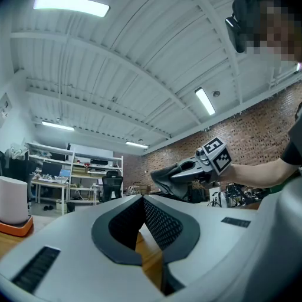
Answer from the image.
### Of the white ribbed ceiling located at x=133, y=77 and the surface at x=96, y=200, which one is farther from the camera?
surface at x=96, y=200

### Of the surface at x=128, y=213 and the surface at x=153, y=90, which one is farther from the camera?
surface at x=153, y=90

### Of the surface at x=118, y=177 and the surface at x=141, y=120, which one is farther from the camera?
surface at x=141, y=120

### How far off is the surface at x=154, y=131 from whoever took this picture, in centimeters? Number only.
364

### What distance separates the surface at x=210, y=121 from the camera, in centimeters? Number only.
298

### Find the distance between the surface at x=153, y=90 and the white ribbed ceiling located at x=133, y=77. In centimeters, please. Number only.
60

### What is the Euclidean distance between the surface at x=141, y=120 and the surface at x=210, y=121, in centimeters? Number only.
260

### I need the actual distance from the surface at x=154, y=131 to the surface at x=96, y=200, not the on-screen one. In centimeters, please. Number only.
333

